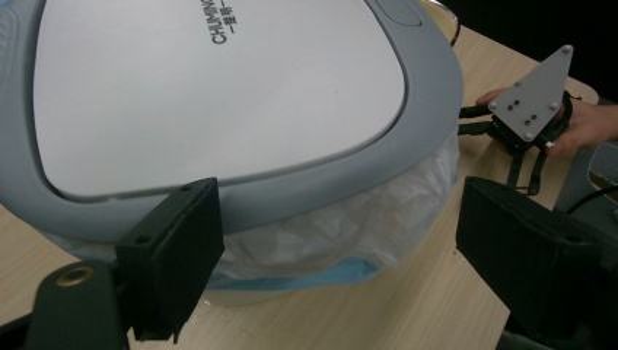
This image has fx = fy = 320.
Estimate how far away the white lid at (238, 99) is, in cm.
12.6
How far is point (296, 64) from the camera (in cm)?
13.9
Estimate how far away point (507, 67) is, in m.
0.53
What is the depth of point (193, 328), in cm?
30.6
